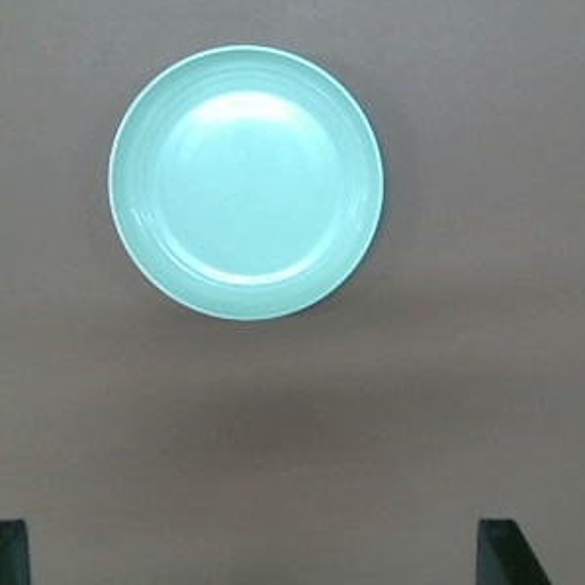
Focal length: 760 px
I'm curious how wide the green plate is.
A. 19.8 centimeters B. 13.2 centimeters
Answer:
A.
